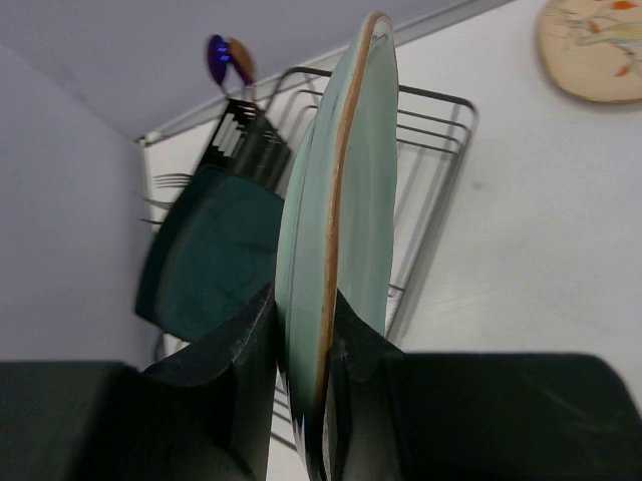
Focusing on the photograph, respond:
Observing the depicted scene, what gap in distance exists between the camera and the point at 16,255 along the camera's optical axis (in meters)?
0.424

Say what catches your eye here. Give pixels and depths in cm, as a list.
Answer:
- brown-edged mint-green plate (353, 190): 18.5 cm

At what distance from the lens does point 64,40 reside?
499 mm

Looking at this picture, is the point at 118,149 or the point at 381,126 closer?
the point at 381,126

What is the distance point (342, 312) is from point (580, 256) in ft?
1.474

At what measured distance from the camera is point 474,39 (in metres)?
0.561

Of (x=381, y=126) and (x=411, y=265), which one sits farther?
(x=411, y=265)

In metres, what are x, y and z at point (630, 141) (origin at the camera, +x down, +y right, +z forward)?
(-0.126, 0.376, 0.464)

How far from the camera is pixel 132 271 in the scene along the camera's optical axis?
1.965ft

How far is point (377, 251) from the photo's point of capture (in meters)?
0.224

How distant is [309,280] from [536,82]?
0.554 meters

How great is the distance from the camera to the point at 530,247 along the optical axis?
1.529 ft

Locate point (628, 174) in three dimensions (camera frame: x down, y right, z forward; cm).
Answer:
(-8.5, 36.6, 45.5)

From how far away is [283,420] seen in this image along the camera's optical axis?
49.5cm

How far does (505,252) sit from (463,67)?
0.275m

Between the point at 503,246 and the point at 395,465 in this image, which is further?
the point at 503,246

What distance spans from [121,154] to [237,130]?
289 millimetres

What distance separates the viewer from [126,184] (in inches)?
25.64
